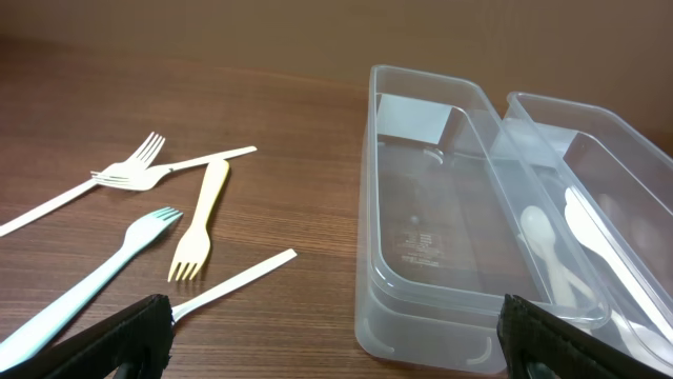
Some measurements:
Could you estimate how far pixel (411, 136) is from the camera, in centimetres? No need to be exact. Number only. 46
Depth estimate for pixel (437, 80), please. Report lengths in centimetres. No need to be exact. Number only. 41
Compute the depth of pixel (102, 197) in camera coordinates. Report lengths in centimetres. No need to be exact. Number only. 32
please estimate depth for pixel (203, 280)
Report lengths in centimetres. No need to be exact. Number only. 27
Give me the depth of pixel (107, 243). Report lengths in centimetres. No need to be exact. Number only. 28
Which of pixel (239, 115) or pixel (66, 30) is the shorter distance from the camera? pixel (239, 115)
